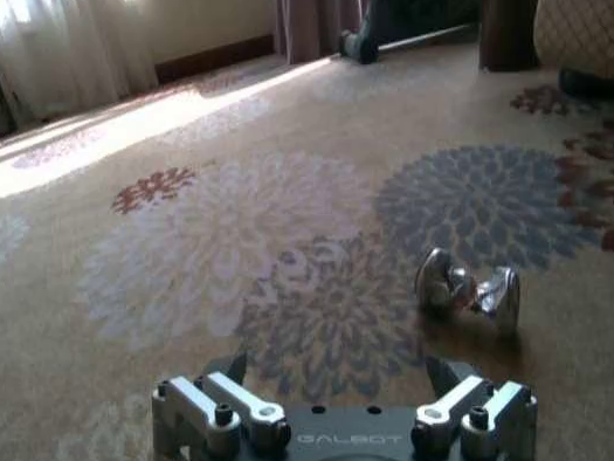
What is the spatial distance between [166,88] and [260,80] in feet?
2.410

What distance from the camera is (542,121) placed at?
796 mm

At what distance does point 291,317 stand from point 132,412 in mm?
199

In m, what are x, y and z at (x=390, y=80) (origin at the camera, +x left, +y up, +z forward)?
(-0.284, 0.386, 1.298)

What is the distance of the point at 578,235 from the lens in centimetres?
49.6

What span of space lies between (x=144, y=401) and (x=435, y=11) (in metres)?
1.718

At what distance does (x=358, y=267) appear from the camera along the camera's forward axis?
54.4cm

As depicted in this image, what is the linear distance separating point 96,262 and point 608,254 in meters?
0.818

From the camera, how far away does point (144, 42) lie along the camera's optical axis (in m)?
2.244

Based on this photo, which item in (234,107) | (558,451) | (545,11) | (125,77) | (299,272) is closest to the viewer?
(558,451)

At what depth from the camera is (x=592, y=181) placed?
23.03 inches

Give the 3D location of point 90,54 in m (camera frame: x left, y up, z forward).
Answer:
(1.190, 0.726, 2.126)

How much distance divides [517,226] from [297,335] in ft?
1.111

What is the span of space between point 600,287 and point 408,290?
21.4 cm

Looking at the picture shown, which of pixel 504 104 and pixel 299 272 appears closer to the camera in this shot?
pixel 299 272

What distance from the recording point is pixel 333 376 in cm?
40.9

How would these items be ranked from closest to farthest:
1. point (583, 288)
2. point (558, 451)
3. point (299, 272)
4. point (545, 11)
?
point (558, 451) → point (583, 288) → point (299, 272) → point (545, 11)

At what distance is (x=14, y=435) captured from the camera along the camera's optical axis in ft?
1.447

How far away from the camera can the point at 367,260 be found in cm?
55.2

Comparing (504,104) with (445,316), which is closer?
(445,316)

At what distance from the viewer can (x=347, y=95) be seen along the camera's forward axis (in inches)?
49.86

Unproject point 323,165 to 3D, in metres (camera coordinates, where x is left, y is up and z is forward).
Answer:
(-0.037, 0.109, 0.855)

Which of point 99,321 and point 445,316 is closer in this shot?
point 445,316
